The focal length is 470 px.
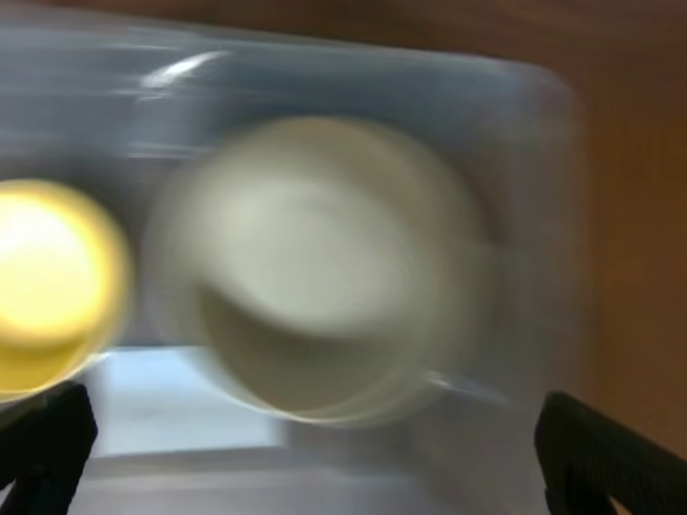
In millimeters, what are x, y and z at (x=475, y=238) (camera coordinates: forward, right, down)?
(395, 109, -16)

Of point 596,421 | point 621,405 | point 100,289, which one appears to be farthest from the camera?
point 621,405

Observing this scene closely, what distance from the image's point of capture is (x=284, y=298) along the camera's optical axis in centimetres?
32.5

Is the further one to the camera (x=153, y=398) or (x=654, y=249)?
(x=654, y=249)

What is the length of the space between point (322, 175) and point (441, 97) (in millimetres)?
145

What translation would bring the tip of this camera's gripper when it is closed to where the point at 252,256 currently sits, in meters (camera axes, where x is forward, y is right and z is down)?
(0.226, -0.056, -0.035)

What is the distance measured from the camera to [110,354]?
1.041 ft

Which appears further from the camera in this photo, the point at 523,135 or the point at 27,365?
the point at 523,135

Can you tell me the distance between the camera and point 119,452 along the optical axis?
0.311 meters

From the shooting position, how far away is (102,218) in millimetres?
324

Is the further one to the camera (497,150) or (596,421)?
(497,150)

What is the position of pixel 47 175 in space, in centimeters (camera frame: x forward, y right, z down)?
(32.0, -21.5, -6.0)

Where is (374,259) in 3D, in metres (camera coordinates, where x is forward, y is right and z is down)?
(0.331, 0.021, 0.002)

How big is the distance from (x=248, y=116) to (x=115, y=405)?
23.6 centimetres

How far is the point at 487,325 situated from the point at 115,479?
0.992 ft

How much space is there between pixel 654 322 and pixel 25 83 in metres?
0.549

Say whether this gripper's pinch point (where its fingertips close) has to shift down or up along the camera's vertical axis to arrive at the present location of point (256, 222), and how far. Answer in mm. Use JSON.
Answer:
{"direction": "up", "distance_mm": 59}

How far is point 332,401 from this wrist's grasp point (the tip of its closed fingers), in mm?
175

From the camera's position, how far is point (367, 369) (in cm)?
27.7

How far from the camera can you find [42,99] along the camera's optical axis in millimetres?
326

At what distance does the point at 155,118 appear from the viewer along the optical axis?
343 millimetres

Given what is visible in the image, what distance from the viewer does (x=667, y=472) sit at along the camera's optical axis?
0.066 meters

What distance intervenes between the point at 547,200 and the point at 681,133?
0.160 meters

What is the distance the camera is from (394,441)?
1.176 ft

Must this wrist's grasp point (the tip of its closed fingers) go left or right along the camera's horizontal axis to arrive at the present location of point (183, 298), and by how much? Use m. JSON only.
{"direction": "left", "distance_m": 0.095}

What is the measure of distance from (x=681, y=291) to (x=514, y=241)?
0.166 meters

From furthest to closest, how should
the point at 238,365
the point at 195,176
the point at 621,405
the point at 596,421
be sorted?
the point at 621,405, the point at 195,176, the point at 238,365, the point at 596,421
